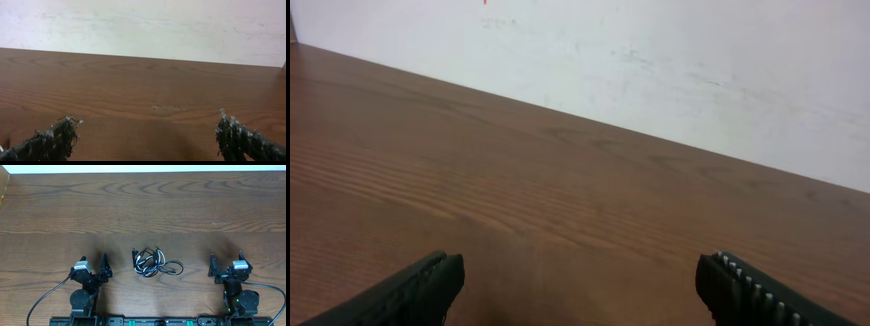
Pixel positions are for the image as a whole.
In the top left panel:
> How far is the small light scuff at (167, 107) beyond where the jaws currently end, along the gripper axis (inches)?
8.9 in
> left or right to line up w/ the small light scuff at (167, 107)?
right
